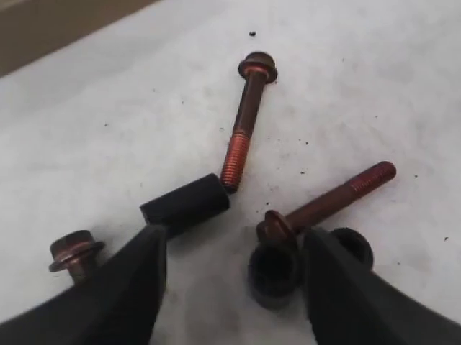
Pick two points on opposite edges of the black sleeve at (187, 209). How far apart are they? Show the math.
Real size ~ 1.7 cm
Endpoints: (177, 189), (195, 225)
Size in the image = sqrt((195 - 177)**2 + (225 - 189)**2) = 40 px
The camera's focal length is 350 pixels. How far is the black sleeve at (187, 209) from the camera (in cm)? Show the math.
Depth = focal length * real size / size in the image = 350 * 1.7 / 40 = 14.9 cm
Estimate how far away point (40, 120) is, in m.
0.172
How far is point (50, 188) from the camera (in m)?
0.158
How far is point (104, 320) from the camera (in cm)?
6.6
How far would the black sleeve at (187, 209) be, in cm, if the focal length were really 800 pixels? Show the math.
Depth = focal length * real size / size in the image = 800 * 1.7 / 40 = 34.0 cm
